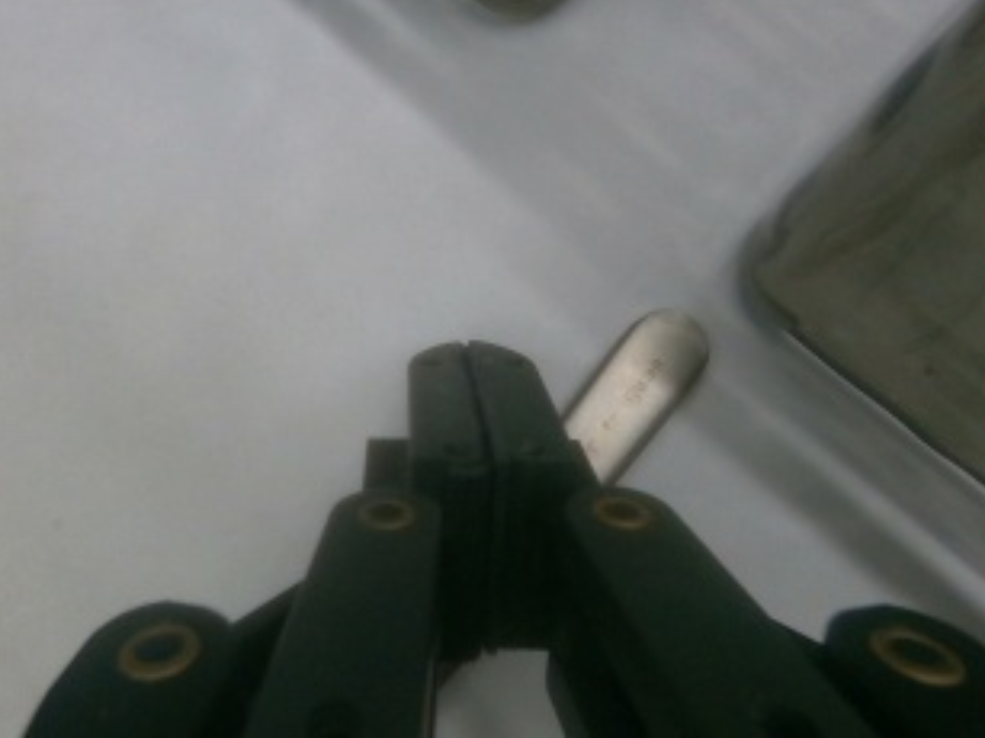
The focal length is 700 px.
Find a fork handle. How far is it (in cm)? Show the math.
Location: (636, 389)
Edges: (600, 363), (665, 415)
Apparent span = √((665 - 600)² + (415 - 363)²) = 83 px
Real span ≈ 1.3 cm
Distance from the camera = focal length · real span / apparent span = 700 · 1.3 / 83 = 11.0 cm
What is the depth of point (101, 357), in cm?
12.3
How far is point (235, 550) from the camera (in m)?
0.114
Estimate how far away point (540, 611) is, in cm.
7.7
